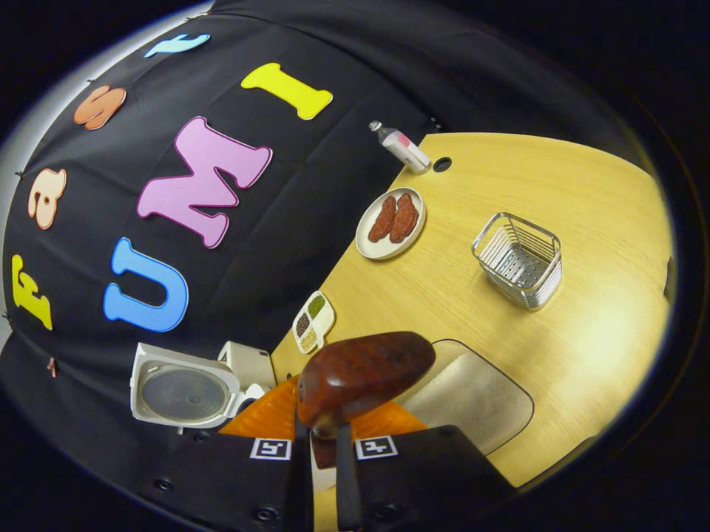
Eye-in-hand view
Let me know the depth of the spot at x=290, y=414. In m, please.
Estimated at 0.085 metres.

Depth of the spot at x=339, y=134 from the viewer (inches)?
Maybe 25.8 inches.

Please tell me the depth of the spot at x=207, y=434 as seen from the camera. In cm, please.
5.2 centimetres.

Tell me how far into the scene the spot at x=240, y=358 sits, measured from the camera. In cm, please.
Depth: 58.2 centimetres.

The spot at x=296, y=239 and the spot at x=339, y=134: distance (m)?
It comes to 0.416 metres.

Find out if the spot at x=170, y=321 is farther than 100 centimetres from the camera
No

